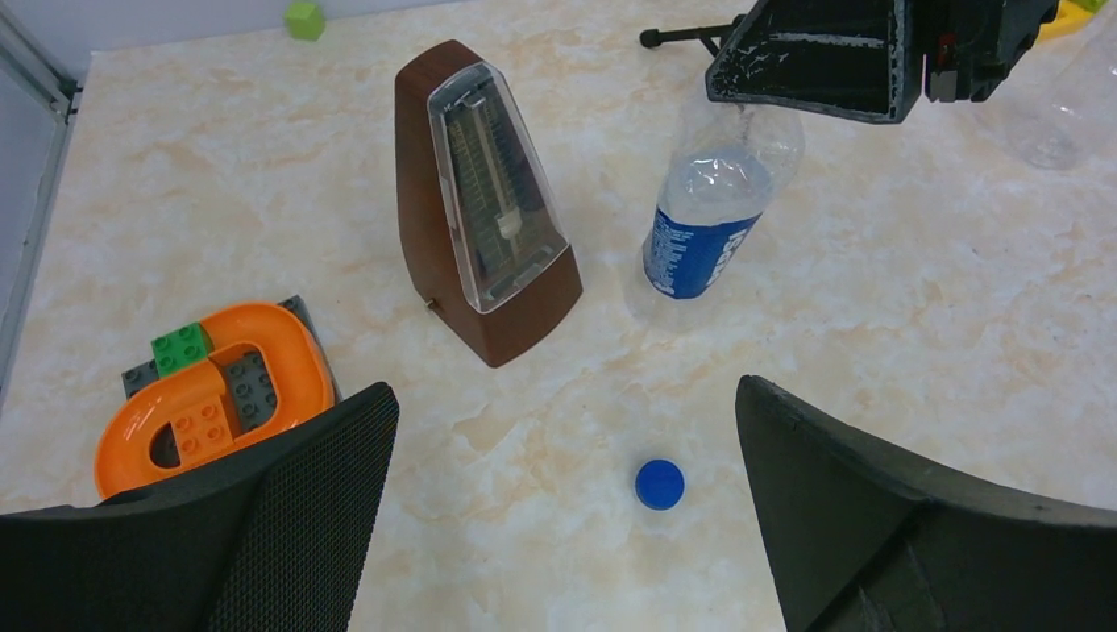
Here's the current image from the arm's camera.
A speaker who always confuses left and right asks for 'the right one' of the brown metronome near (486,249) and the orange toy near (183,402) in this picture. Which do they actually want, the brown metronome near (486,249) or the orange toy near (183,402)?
The orange toy.

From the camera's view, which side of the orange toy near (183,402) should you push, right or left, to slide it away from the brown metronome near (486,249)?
Right.

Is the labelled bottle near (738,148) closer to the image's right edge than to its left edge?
Yes.

